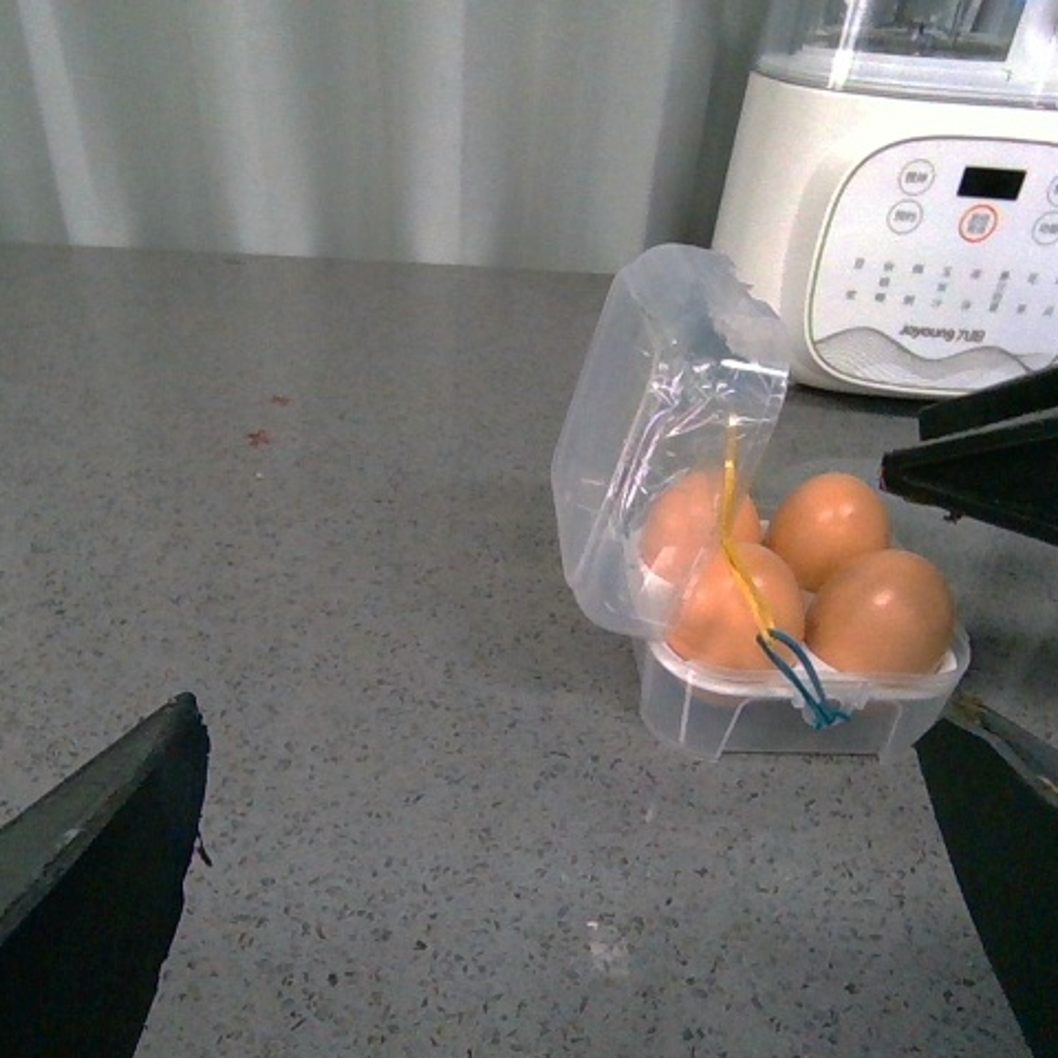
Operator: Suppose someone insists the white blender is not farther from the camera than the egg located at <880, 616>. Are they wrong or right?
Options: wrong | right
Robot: wrong
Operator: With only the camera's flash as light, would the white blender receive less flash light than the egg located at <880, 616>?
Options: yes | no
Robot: yes
